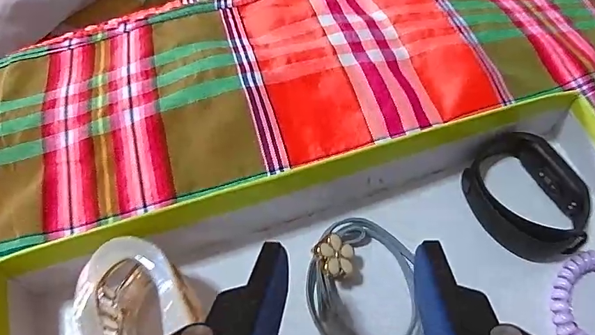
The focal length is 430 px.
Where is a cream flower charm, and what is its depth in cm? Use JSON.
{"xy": [334, 256], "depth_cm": 15.6}
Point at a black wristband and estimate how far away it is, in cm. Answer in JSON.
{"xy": [531, 241], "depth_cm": 17.0}
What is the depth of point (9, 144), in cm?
16.9
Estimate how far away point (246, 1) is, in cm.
24.8
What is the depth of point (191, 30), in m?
0.225
